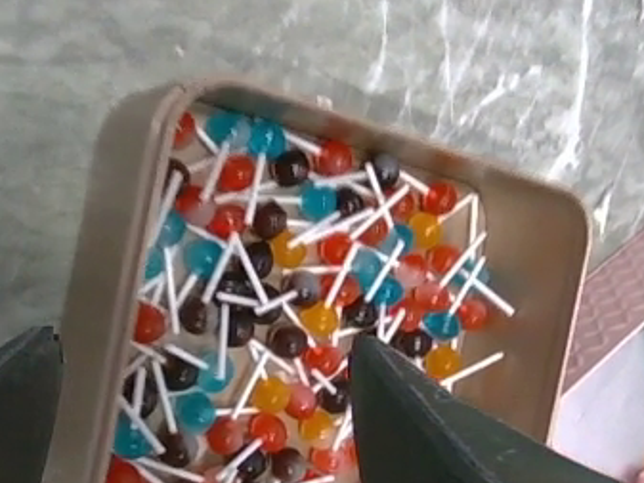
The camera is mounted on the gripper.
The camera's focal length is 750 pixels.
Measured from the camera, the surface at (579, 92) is 15.1 in away.
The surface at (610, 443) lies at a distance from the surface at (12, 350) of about 14.5 in.
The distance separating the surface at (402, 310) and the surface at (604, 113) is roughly 6.8 in.
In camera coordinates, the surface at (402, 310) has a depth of 11.6 in.
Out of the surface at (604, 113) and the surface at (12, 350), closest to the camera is the surface at (12, 350).
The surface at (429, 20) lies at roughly 12.9 in from the camera.
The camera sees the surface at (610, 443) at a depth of 16.3 in.
